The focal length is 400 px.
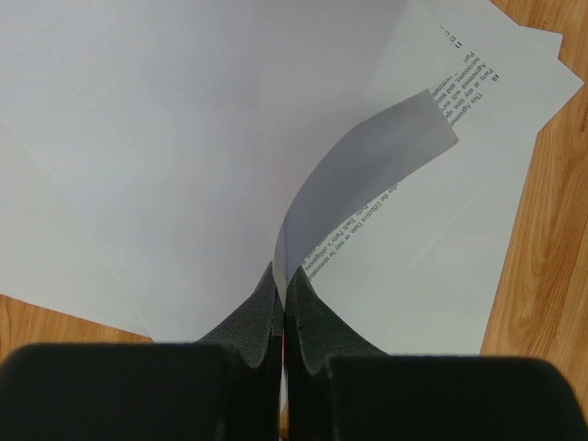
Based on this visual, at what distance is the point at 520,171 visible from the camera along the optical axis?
209 mm

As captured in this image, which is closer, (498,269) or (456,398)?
(456,398)

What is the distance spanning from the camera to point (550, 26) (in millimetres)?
207

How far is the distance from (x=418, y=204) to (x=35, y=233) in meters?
0.218

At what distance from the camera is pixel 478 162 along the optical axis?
0.689ft

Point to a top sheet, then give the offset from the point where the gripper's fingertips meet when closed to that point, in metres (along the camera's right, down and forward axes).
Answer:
(369, 155), offset (0.043, -0.055, 0.063)

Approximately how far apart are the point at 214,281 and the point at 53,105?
0.138 meters

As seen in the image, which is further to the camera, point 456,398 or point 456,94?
point 456,94

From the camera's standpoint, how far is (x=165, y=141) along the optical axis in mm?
221

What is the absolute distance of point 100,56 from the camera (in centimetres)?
22.3

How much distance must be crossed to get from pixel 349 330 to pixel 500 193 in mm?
161

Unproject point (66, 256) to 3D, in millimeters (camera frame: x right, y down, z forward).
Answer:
(-132, 21, 226)

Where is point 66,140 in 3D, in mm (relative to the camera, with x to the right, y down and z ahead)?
(-131, -46, 225)

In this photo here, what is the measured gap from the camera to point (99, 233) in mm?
225

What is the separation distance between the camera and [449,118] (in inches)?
8.30

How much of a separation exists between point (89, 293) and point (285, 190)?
128mm

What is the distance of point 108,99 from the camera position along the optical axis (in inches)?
8.79

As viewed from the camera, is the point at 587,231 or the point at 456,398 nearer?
the point at 456,398
